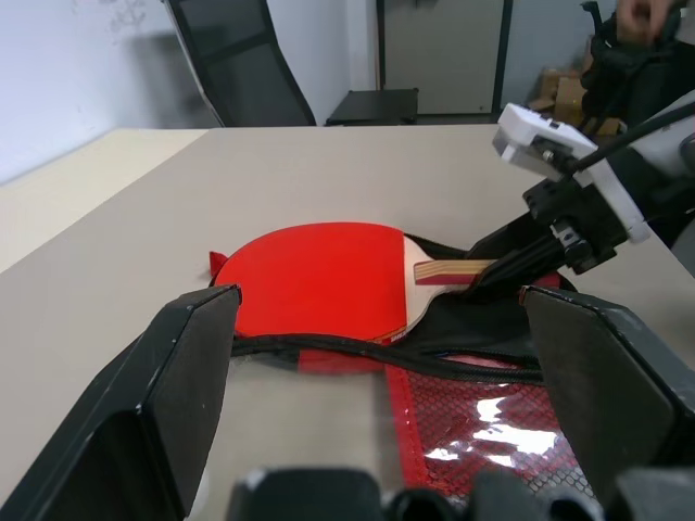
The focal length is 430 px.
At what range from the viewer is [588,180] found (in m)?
0.242

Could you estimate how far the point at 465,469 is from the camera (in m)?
0.209

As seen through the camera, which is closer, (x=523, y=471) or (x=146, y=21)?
(x=523, y=471)

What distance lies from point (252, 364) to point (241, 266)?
0.333 ft

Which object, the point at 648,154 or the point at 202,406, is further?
the point at 648,154

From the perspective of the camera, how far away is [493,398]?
24.3cm

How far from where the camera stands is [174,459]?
2.49 inches

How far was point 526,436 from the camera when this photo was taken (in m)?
0.222

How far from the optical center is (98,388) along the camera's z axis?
2.39 inches

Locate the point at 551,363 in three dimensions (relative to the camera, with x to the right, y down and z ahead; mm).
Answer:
(42, 22, 90)

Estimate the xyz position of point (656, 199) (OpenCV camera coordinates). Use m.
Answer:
(0.175, -0.036, 0.244)

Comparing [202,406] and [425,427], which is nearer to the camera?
[202,406]

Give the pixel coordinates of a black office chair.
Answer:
(244, 65)

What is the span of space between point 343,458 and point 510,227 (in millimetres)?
188

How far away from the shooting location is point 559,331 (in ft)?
0.285

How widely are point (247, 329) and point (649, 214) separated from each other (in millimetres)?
261

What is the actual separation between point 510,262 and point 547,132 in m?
0.086

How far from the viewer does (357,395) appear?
26.3 cm
